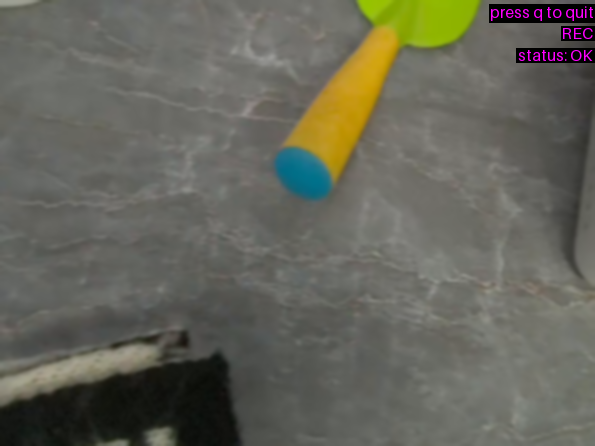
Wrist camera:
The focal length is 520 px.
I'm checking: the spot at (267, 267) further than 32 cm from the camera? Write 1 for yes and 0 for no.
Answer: 0
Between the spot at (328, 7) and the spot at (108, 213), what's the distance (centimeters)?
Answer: roughly 14.6 cm
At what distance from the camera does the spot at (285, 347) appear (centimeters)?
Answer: roughly 21.2 cm
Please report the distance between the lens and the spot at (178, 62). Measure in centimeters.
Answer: roughly 25.3 cm
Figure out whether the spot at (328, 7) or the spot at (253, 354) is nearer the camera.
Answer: the spot at (253, 354)
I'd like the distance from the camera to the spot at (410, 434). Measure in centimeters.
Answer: roughly 20.5 cm
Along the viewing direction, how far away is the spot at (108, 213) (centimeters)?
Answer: roughly 22.4 cm
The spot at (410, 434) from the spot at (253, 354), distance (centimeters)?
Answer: roughly 7.1 cm
